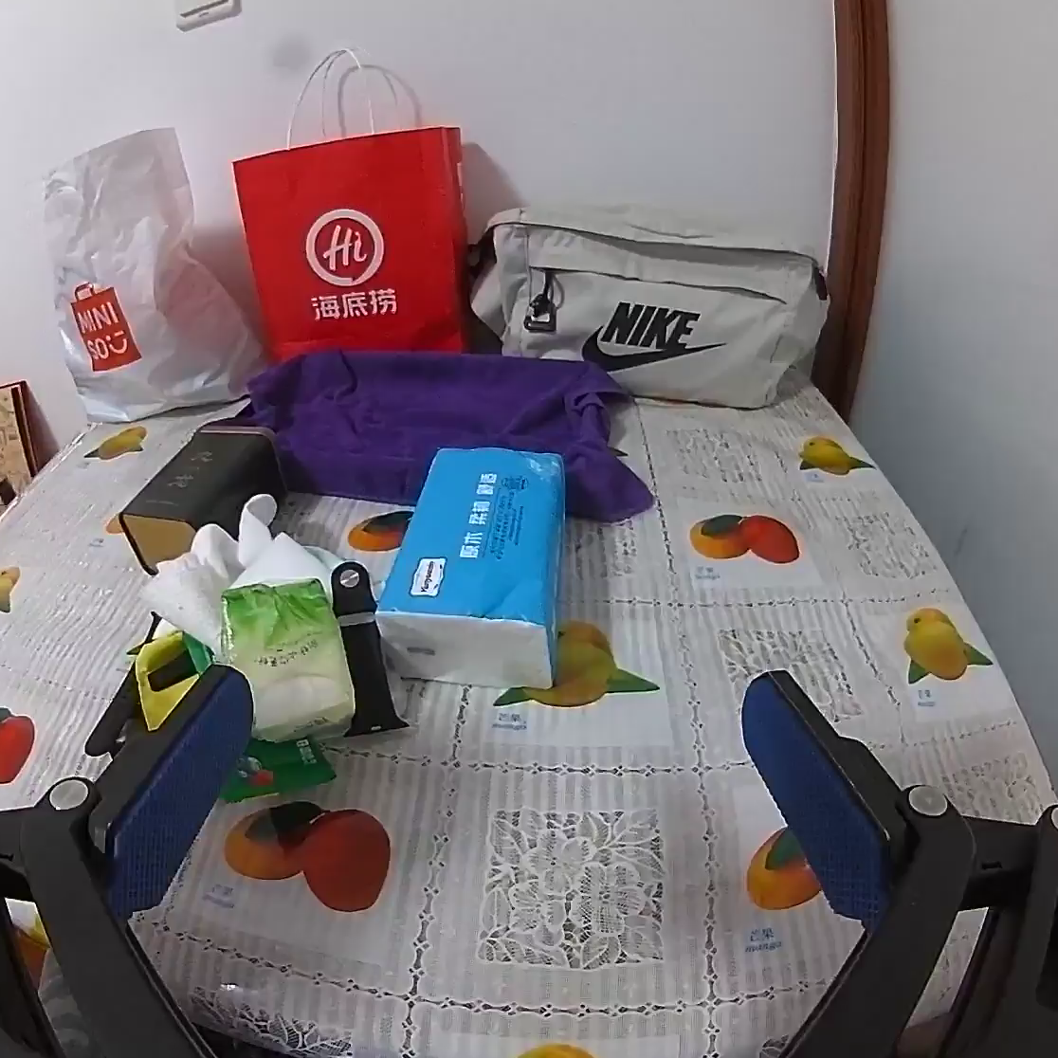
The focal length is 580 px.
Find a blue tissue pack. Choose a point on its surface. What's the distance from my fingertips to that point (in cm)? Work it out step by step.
Where the fingertips would meet: pixel (502, 665), depth: about 12.9 cm
Blue tissue pack: pixel (466, 602), depth: about 28.7 cm
Ahead = object depth - fingertip depth = 28.7 - 12.9 = 15.8 cm
Right of the fingertips: about -1.7 cm
Down from the fingertips: about 1.2 cm
Straight-line distance = sqrt(ahead^2 + right^2 + down^2) = sqrt(15.8^2 + (-1.7)^2 + 1.2^2) = 15.9 cm
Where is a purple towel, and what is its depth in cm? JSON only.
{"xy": [361, 422], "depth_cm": 55.2}
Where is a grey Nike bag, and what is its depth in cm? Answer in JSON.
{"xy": [677, 306], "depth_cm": 52.5}
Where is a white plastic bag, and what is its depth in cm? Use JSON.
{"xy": [155, 337], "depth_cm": 52.5}
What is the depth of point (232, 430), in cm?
43.5
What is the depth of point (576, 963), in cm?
18.3
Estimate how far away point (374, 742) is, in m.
0.280
